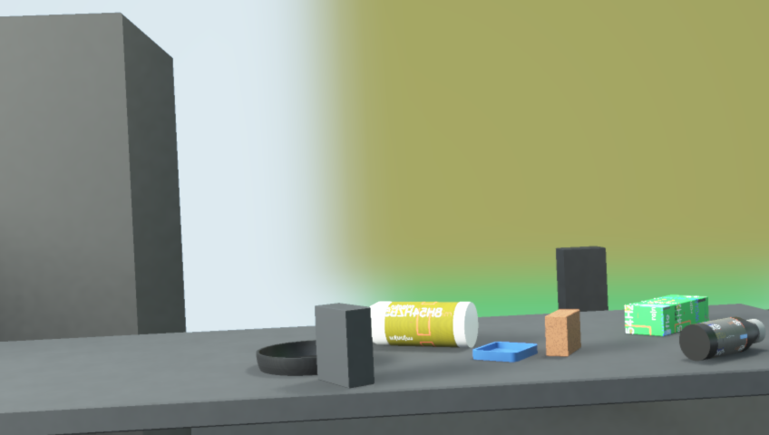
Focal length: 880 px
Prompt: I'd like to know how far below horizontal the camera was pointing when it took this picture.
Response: 1 degree

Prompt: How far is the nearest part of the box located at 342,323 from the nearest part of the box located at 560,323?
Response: 25.2 centimetres

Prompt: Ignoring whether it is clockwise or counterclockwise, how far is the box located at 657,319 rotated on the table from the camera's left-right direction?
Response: 45 degrees

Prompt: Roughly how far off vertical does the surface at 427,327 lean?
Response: 0 degrees

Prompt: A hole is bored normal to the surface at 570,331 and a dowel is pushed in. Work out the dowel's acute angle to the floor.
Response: 0 degrees

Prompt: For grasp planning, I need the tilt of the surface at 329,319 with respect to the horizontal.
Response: 90 degrees

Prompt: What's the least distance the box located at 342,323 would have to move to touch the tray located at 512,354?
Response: 17.5 centimetres

